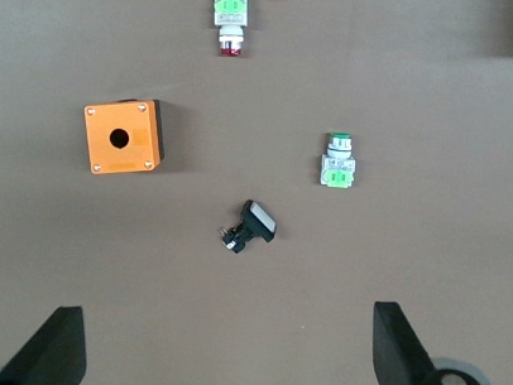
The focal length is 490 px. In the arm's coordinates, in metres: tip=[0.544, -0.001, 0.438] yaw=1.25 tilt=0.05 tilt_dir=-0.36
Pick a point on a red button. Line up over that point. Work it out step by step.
Red button: pixel (231, 17)
Where the gripper would land: (255, 131)
Offset right in the picture ~ -0.025 m
Offset up in the picture ~ 0.137 m
Picture right, in the arm's axes = (cos(yaw), sin(yaw)) = (cos(1.25), sin(1.25)) = (0.315, 0.949)
Picture up, in the arm's axes = (-sin(yaw), cos(yaw)) = (-0.949, 0.315)
Move = offset right * picture right + offset up * picture up = -0.025 * (0.315, 0.949) + 0.137 * (-0.949, 0.315) = (-0.138, 0.019) m
Goal = tip + move = (0.544, -0.001) + (-0.138, 0.019) = (0.406, 0.018) m
Distance to move = sqrt((-0.138)**2 + 0.019**2) = 0.139 m
Lined up before moving (within 0.02 m)? 0.139 >= 0.02, so no
